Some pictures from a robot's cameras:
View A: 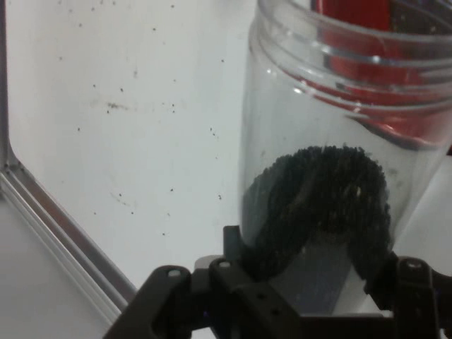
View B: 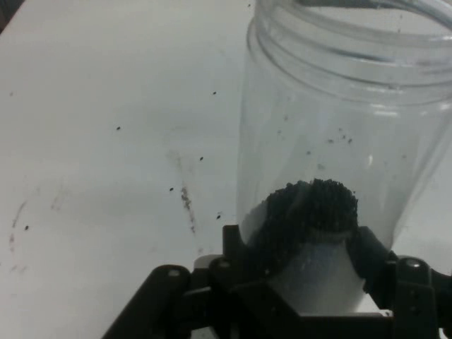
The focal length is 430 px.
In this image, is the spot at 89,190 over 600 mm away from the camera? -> Nope
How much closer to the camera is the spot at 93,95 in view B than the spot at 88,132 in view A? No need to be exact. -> 155 mm
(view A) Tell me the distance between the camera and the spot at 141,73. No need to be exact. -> About 433 mm
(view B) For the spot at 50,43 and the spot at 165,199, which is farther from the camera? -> The spot at 50,43
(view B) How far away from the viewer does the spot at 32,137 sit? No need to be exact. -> About 347 mm
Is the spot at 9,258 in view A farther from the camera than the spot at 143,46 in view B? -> Yep
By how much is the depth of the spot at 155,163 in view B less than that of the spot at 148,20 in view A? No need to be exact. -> 77 mm
